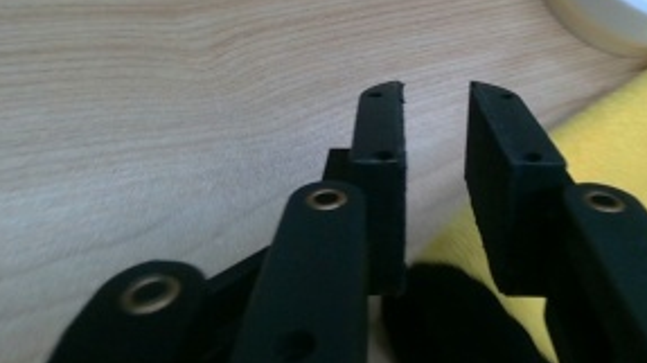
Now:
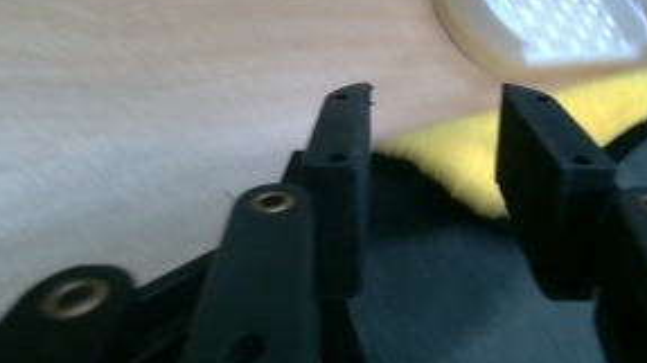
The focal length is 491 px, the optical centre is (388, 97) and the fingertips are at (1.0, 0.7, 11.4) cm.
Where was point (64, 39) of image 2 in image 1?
[170, 102]
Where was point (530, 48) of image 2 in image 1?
out of view
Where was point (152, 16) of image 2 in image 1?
[245, 64]
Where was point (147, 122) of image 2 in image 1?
[250, 171]
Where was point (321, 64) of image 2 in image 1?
[419, 82]
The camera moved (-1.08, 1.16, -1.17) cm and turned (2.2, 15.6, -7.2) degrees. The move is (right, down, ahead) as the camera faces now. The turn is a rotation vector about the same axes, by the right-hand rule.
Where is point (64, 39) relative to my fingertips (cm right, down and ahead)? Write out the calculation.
In image 1: (170, 102)
Lens distortion: small
Without the rotation = (170, 102) rotated by (-2.2, -15.6, 7.2) degrees = (-17, 82)
Parallax in x = -17 − 64 = -81 px
Pixels from centre = -17 − 388 = -405 px
Depth = (focal length × move right − pixels from centre × move ahead) / parallax = (491 × (-1.08) − (-405) × (-1.17)) / (-81) = (-530.28 − 473.85) / (-81) = -1004.13 / (-81) = 12.4 cm
Right of the camera = (x − centre x) × depth / focal length = (64 − 388) × 12.4 / 491 = -8.2 cm
Down from the camera = (y − centre y) × depth / focal length = (39 − 97) × 12.4 / 491 = -1.5 cm
Offset = (right, down, depth) − fingertips = (-8.2, -1.5, 12.4) − (1.0, 0.7, 11.4) = (-9.2, -2.2, 1.0) cm
Would closing now pinch that exact spot? no
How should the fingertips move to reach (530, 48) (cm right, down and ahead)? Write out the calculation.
In image 1: out of view, so can't triangulate
Depth ≈ 23.2 cm
Right of the camera = (x − centre x) × depth / focal length = (530 − 388) × 23.2 / 491 = 6.7 cm
Down from the camera = (y − centre y) × depth / focal length = (48 − 97) × 23.2 / 491 = -2.3 cm
Offset = (right, down, depth) − fingertips = (6.7, -2.3, 23.2) − (1.0, 0.7, 11.4) = (5.7, -3.0, 11.8) cm
Would closing now pinch that exact spot? no
